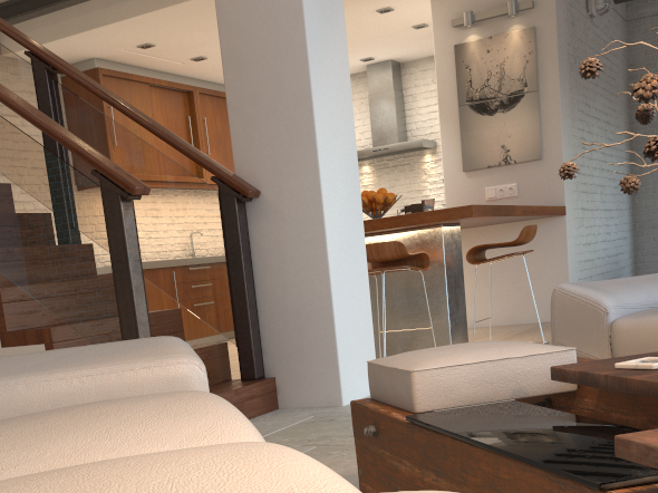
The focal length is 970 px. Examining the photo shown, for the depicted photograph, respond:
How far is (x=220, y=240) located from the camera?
4.80 meters

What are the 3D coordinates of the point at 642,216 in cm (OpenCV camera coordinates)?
(342, -27, 1132)

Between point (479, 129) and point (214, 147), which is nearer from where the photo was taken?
point (479, 129)

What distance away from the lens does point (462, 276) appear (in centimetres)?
688

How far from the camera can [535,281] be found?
8.45 meters

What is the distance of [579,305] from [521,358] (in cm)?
67

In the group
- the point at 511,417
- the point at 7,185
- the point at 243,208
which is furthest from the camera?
the point at 243,208

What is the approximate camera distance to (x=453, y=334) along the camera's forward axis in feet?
21.7

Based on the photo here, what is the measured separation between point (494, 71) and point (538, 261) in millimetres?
1561

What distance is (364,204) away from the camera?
684 centimetres

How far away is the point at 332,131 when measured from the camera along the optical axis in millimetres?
4796

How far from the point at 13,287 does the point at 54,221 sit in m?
0.40

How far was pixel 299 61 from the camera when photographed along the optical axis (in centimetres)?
466

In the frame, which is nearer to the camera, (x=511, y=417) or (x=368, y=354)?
(x=511, y=417)

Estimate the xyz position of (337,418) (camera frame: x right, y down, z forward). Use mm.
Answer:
(42, 740, 4228)

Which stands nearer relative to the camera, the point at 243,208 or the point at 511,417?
the point at 511,417

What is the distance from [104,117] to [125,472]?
4.16 m

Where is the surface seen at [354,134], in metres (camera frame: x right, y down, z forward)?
(0.12, -0.53, 5.02)

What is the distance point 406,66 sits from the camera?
38.7ft

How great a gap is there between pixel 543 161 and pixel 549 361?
6324mm

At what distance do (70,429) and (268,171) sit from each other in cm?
322

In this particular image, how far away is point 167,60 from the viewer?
33.2ft

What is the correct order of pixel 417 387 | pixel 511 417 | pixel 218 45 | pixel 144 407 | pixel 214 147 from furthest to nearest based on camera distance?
pixel 214 147, pixel 218 45, pixel 417 387, pixel 511 417, pixel 144 407
